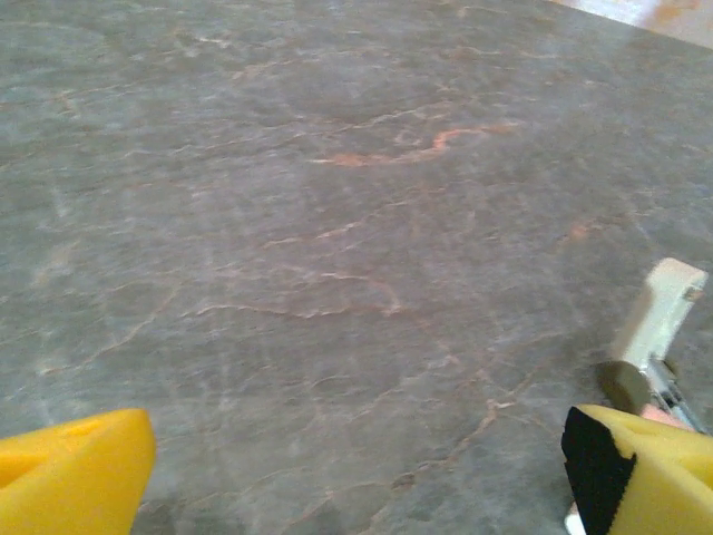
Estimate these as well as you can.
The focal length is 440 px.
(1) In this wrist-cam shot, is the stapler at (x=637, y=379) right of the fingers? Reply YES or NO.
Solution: YES.
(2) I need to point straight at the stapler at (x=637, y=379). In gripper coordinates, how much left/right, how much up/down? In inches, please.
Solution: Right 5.5 in, then down 2.9 in.
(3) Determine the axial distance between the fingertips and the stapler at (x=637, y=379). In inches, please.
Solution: 4.1 in.
